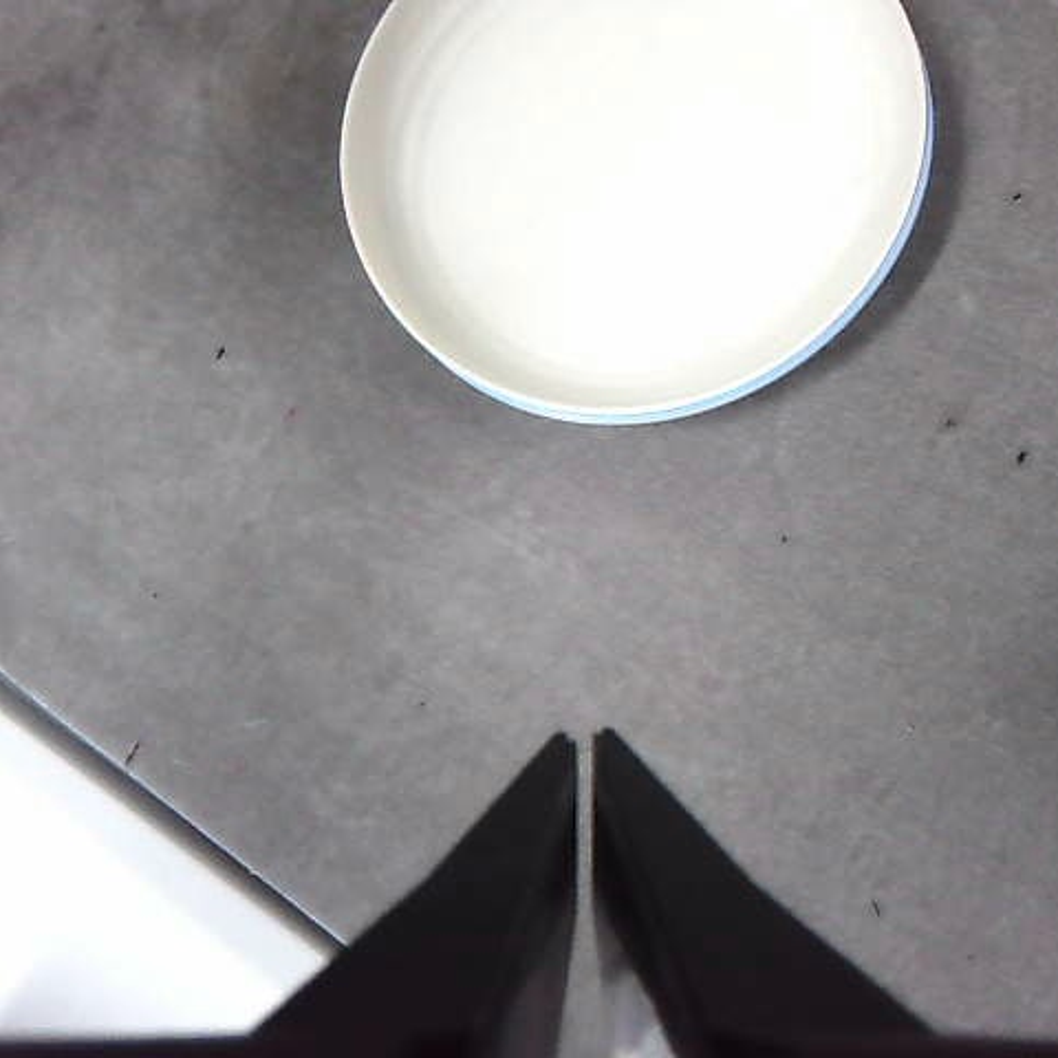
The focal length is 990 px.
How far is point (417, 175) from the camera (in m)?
0.388
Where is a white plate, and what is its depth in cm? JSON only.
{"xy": [633, 197], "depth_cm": 36.5}
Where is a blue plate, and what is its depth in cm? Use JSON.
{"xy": [904, 214], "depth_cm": 31.7}
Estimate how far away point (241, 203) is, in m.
0.414
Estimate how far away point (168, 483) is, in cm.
39.3
